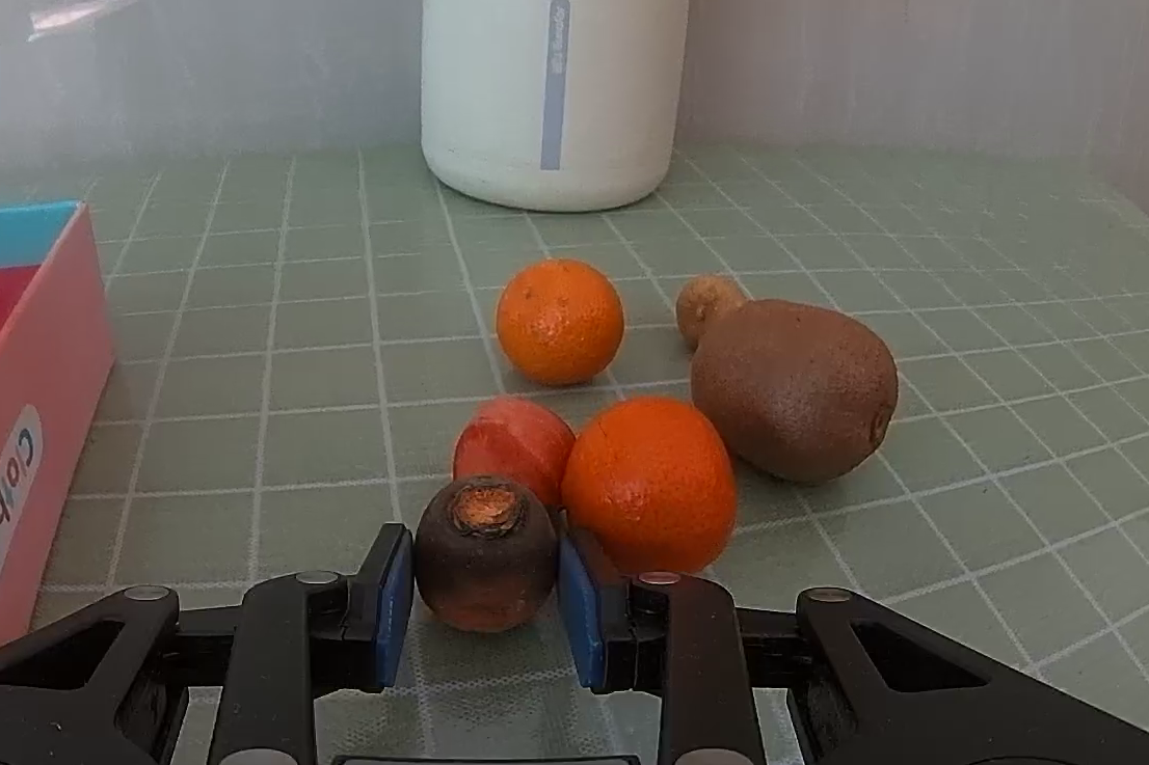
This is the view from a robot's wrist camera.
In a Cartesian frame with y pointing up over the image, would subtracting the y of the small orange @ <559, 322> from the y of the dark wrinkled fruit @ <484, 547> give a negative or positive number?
negative
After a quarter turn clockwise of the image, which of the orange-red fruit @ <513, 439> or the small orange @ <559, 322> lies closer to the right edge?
the small orange
